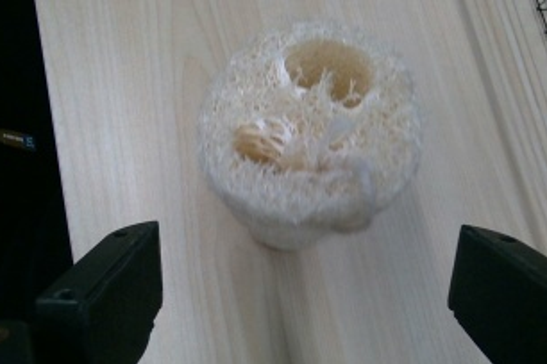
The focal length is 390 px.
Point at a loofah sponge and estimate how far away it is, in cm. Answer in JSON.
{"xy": [308, 127], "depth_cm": 10.0}
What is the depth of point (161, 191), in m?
0.177
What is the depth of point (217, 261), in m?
0.173
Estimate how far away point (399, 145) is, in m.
0.095
